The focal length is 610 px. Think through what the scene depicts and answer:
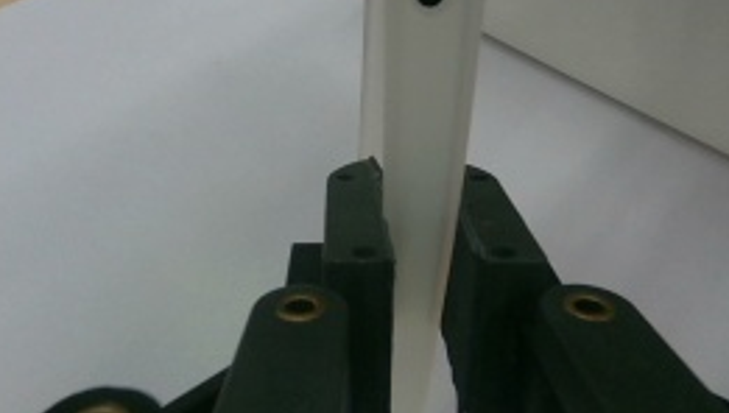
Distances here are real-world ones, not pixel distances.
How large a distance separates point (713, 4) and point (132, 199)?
0.777 feet

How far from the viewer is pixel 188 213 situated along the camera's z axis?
0.24 m

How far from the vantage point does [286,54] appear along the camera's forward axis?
1.004ft

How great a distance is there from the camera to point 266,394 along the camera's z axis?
0.06m

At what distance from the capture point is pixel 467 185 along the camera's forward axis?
107 mm

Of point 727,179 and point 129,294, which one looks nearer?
point 129,294

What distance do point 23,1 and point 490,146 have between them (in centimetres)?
26.8

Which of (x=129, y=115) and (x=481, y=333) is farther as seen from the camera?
(x=129, y=115)

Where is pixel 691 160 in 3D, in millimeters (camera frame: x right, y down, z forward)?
(143, -20, 265)

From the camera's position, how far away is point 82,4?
1.082 feet

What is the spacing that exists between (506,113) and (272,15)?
0.14 metres

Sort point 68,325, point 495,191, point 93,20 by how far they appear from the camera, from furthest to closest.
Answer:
point 93,20 → point 68,325 → point 495,191

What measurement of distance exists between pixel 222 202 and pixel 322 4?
0.489 feet

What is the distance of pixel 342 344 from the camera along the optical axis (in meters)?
0.07

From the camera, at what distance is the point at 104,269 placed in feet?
0.73

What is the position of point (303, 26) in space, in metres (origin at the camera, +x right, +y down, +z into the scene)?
(-0.033, -0.098, 0.323)

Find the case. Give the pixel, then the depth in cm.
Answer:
[423,87], 7.3 cm

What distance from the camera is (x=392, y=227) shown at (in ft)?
0.28
